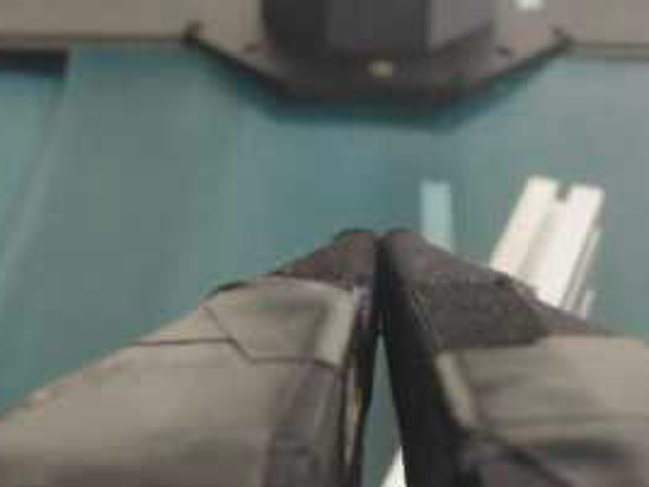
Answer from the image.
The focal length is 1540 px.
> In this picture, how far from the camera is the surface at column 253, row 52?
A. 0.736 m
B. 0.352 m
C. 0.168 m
A
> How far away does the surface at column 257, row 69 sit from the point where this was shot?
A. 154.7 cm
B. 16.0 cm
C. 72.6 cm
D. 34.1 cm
C
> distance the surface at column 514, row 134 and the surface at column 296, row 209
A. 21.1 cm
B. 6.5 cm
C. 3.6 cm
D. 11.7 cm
D
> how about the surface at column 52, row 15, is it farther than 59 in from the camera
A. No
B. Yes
A
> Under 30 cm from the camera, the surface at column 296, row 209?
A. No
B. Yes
A
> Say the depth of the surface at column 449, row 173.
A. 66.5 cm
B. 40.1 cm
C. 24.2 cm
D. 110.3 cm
A
